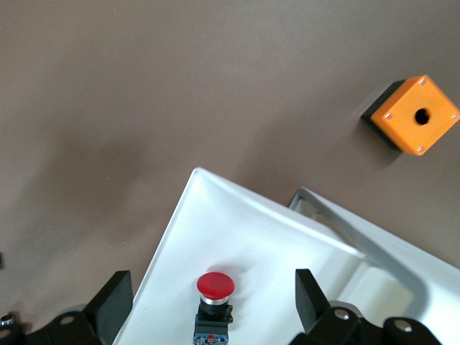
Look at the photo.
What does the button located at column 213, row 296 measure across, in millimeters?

38 mm

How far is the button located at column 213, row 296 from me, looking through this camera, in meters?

0.270 m

